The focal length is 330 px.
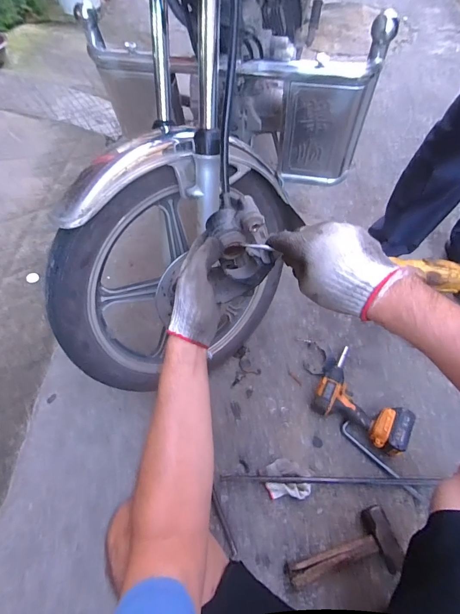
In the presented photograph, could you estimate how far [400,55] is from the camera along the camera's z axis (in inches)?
81.47

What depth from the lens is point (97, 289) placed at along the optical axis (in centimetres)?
65.2

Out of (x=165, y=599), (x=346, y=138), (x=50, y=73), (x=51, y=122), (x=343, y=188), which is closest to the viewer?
(x=165, y=599)

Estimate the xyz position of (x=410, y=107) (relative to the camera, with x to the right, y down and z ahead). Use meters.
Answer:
(0.942, -1.041, 1.731)

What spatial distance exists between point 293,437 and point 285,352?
0.246 m

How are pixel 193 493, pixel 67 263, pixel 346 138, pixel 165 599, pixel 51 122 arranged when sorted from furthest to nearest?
1. pixel 51 122
2. pixel 346 138
3. pixel 67 263
4. pixel 193 493
5. pixel 165 599

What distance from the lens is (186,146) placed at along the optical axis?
61.3cm

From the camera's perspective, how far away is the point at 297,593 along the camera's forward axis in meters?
0.735

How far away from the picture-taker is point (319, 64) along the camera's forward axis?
66.9 cm

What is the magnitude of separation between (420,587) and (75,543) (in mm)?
743

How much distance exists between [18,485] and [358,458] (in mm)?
900

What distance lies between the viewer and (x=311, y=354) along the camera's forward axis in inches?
40.03

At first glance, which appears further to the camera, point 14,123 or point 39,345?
point 14,123

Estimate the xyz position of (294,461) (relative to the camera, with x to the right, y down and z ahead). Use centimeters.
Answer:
(16.6, 39.6, 85.5)

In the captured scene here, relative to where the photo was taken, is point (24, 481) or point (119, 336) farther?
point (119, 336)

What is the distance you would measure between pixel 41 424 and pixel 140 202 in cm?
73.7

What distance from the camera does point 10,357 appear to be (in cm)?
101.3

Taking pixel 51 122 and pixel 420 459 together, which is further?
pixel 51 122

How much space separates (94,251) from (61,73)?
6.163 feet

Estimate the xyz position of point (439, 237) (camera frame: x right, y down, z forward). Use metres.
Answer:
(0.775, -0.258, 1.231)

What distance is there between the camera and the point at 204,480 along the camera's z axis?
1.250ft

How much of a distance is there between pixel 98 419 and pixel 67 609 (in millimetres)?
410

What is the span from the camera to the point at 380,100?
5.877ft
